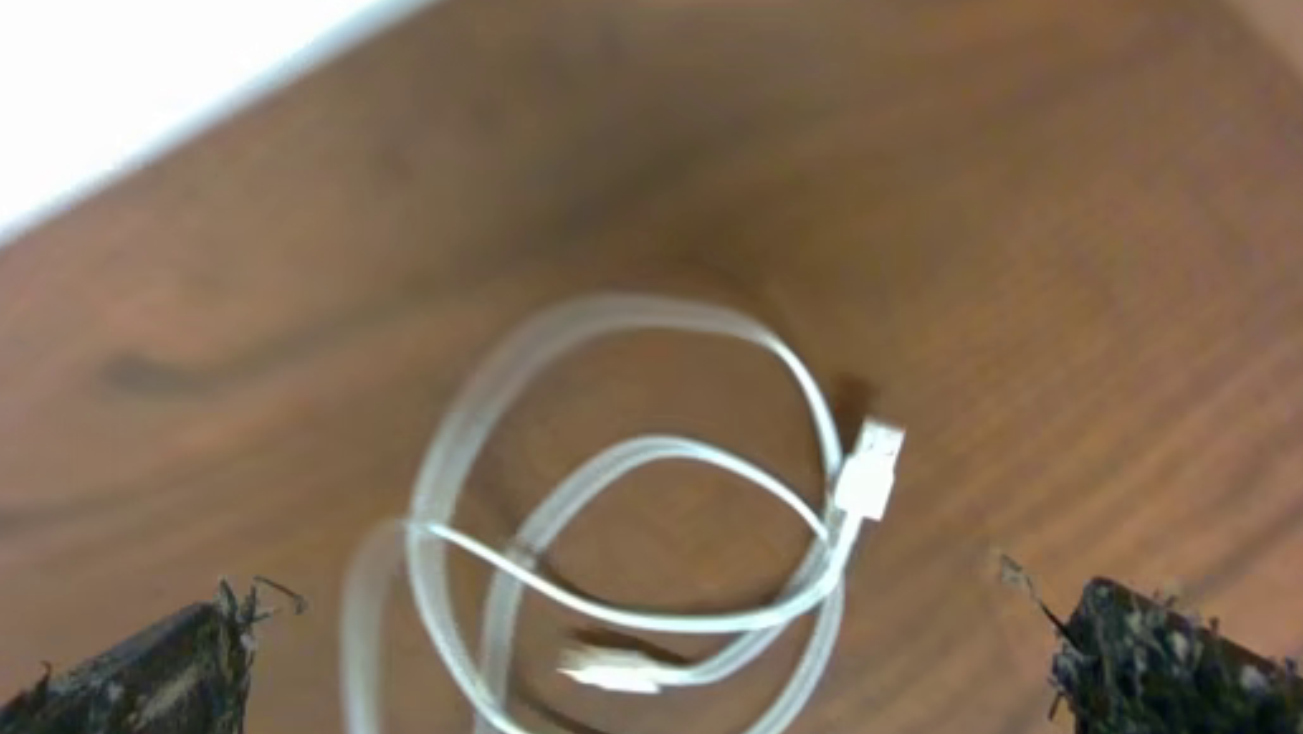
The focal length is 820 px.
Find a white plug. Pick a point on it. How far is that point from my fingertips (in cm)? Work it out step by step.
Where the fingertips would meet: pixel (628, 680), depth: about 9.5 cm
White plug: pixel (866, 482), depth: about 24.1 cm
Ahead = object depth - fingertip depth = 24.1 - 9.5 = 14.6 cm
Right of the fingertips: about 7.0 cm
Down from the fingertips: about -0.4 cm
Straight-line distance = sqrt(ahead^2 + right^2 + down^2) = sqrt(14.6^2 + 7.0^2 + (-0.4)^2) = 16.2 cm
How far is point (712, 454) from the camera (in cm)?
25.4
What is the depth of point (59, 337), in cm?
27.8
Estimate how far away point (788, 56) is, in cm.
28.7
